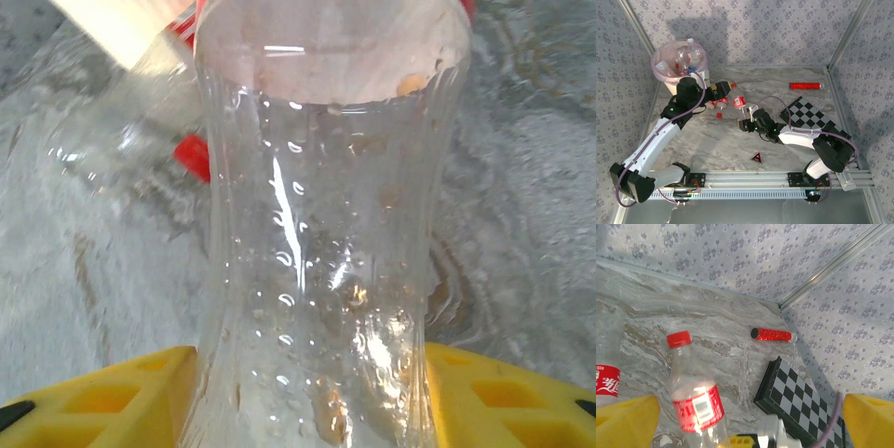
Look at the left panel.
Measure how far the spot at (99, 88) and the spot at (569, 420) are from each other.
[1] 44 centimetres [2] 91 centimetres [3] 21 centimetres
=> 1
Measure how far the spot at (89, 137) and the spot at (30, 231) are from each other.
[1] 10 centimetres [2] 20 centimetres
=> 1
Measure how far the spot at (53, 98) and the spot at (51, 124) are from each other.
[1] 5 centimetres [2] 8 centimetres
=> 1
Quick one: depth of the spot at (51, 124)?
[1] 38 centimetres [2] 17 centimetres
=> 1
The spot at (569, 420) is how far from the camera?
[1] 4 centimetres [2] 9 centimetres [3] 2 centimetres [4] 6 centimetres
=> 4
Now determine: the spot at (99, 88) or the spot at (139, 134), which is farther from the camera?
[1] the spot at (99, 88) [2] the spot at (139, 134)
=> 1
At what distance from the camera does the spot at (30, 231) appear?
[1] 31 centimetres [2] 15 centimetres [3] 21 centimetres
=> 1
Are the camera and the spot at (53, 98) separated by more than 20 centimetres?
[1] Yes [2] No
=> 1
